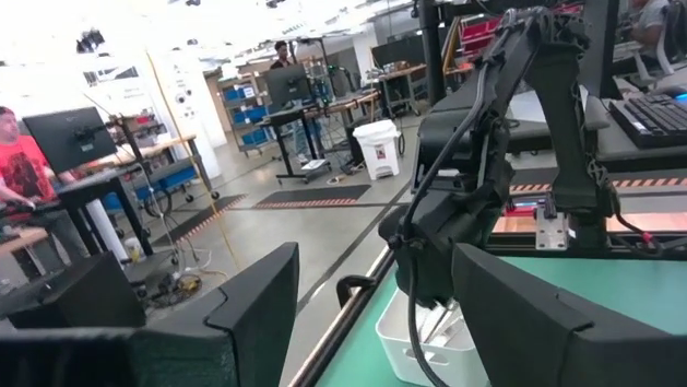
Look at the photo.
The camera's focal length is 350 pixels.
Compare the depth of the point at (214, 319) and the point at (514, 65). Which is farther? The point at (514, 65) is deeper.
Compare the depth of the point at (436, 219) and the point at (333, 164). Which is farther? The point at (333, 164) is deeper.
Compare the depth of the point at (506, 247) and the point at (128, 30). Which is farther? The point at (128, 30) is deeper.
At what distance from the camera does the point at (256, 96) appear? About 587.0 centimeters.
